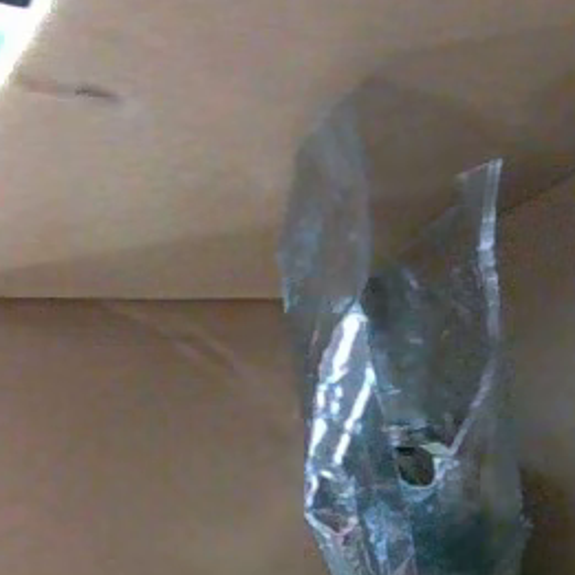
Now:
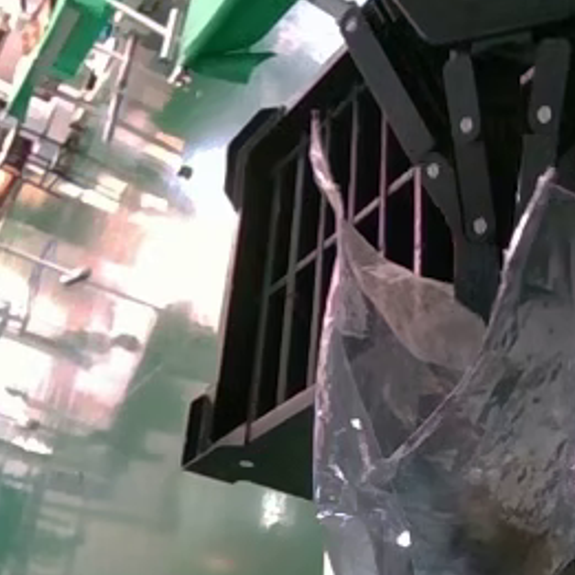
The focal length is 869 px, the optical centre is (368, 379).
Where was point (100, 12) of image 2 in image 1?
out of view
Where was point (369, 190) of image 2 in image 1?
out of view
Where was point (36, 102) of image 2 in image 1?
out of view
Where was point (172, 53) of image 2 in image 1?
out of view
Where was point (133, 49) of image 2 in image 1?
out of view
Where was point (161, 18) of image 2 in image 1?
out of view
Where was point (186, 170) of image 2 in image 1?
out of view
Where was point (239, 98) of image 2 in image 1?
out of view
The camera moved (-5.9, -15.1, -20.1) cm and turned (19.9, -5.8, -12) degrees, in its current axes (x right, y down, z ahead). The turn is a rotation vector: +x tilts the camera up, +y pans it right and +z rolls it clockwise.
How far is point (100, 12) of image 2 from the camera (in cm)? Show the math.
Match in image 1: out of view, so can't triangulate
Depth by eye ≈ 515.6 cm
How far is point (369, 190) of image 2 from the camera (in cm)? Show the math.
Match in image 1: out of view, so can't triangulate
Depth by eye ≈ 65.1 cm
